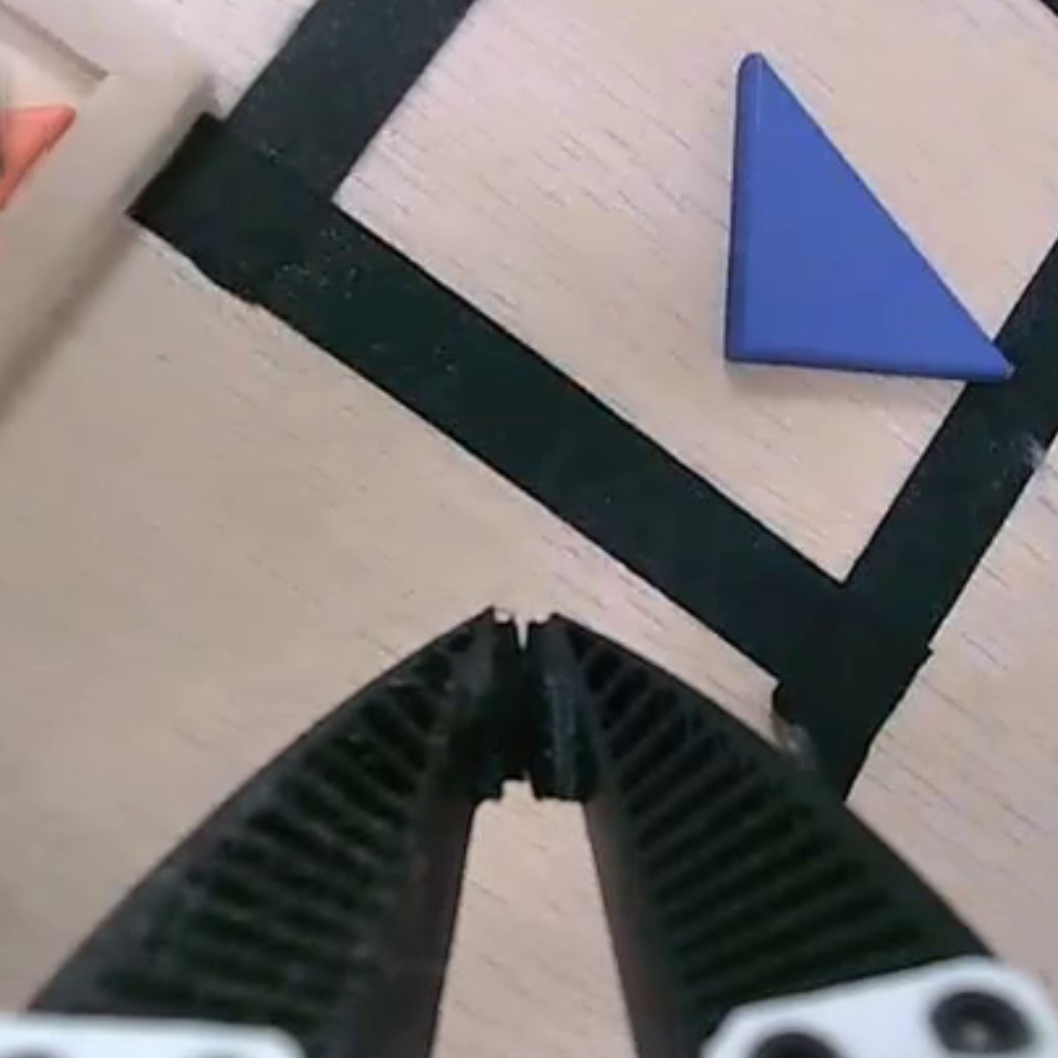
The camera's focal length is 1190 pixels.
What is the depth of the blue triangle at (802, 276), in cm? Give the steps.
Real size ≈ 3.3 cm
Opposite edges: (724, 340), (885, 210)
Size in pixels = √((885 - 724)² + (340 - 210)²) = 207 px
Depth = focal length · real size / size in pixels = 1190 · 3.3 / 207 = 19.0 cm
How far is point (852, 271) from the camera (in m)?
0.188
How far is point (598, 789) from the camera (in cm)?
11.0
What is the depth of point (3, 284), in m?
0.168
